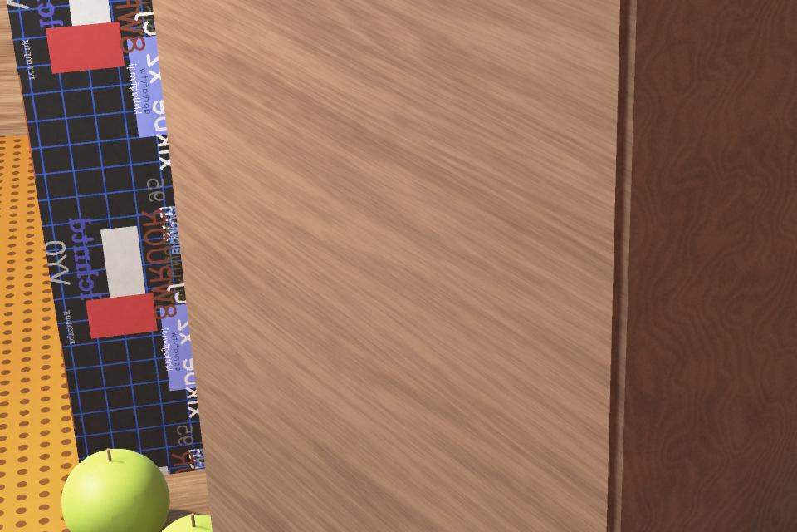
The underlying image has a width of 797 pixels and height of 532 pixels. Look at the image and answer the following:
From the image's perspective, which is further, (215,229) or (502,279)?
(215,229)

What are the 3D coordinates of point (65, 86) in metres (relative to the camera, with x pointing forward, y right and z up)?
(1.419, -0.280, 0.150)

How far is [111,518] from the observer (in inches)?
46.99

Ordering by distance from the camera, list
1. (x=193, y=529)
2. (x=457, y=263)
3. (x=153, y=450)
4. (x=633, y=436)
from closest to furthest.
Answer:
1. (x=633, y=436)
2. (x=457, y=263)
3. (x=193, y=529)
4. (x=153, y=450)

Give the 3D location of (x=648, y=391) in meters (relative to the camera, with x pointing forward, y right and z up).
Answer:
(0.693, 0.103, -0.051)

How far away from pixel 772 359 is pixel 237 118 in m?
0.316

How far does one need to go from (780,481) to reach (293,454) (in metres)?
0.302

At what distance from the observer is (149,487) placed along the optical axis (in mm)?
1209

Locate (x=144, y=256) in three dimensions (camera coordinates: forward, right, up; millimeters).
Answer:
(1507, -226, 9)

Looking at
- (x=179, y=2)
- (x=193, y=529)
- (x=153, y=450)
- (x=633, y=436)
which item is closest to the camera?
(x=633, y=436)

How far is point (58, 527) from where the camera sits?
243.2 cm

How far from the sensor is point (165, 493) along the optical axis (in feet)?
4.016

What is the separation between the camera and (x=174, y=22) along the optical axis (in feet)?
3.011

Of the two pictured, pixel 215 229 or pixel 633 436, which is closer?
pixel 633 436

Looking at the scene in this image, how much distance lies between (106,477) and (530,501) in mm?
514

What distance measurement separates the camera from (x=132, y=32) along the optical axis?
1408mm

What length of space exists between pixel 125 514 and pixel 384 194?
49.5 centimetres

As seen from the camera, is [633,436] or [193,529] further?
[193,529]

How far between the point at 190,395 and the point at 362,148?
0.829m

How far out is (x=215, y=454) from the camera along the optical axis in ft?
3.485

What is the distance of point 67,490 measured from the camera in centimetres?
121.2

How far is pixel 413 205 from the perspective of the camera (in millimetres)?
770

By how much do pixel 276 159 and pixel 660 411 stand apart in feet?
0.867
